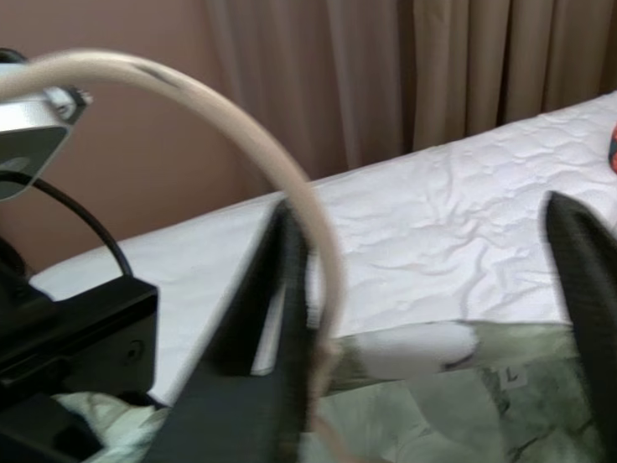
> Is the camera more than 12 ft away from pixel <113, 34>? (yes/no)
No.
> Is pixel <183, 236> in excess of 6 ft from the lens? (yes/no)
No.
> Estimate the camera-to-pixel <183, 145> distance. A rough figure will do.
I'd estimate 5 ft.
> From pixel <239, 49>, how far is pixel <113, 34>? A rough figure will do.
Approximately 1 ft.
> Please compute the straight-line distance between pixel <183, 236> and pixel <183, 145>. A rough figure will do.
Just about 3 ft.
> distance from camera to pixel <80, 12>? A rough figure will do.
Its depth is about 5 ft.
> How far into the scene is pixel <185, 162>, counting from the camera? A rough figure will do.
It's 5 ft away.
